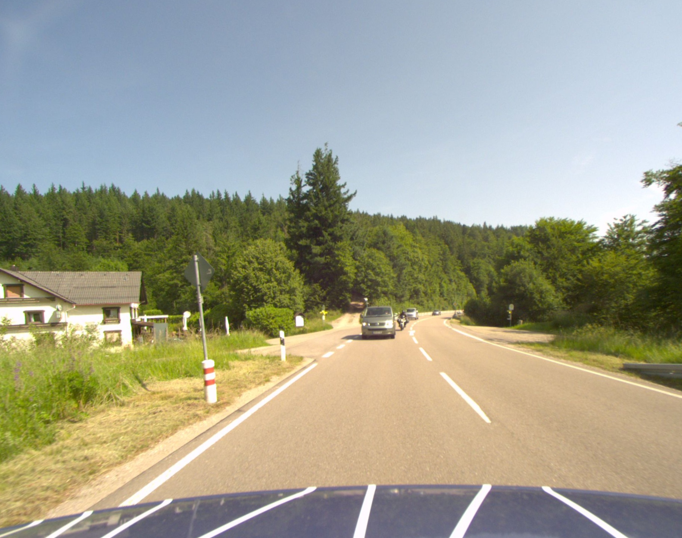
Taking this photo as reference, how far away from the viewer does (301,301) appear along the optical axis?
4883 centimetres

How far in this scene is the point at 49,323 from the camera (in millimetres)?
37724

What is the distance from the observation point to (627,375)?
7180 millimetres

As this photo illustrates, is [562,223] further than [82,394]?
Yes

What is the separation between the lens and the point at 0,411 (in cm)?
554

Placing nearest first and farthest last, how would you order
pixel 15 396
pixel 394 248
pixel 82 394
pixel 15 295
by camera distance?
pixel 15 396 < pixel 82 394 < pixel 15 295 < pixel 394 248

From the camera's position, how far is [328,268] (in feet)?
191

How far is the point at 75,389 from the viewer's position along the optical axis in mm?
6106

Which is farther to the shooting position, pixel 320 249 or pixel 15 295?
pixel 320 249

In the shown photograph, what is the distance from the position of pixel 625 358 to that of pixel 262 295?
38.6 meters

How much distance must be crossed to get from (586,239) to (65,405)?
193 feet

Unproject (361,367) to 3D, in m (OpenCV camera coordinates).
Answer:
(0.65, 2.97, 9.89)

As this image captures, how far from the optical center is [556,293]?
127 ft

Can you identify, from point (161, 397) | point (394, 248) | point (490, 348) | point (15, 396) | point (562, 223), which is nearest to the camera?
point (15, 396)

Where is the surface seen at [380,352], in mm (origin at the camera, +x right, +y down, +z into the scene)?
(1649, 3375, 13238)

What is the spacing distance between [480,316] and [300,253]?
122ft

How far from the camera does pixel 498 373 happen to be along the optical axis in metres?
8.26

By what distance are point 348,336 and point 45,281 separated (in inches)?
1427

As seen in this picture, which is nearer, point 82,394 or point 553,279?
point 82,394

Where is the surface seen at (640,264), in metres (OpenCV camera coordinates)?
(36.24, -0.63, 38.14)

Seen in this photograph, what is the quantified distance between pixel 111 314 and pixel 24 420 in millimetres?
40822

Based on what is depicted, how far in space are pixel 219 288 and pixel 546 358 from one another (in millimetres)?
62565

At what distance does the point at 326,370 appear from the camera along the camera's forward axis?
9.80m
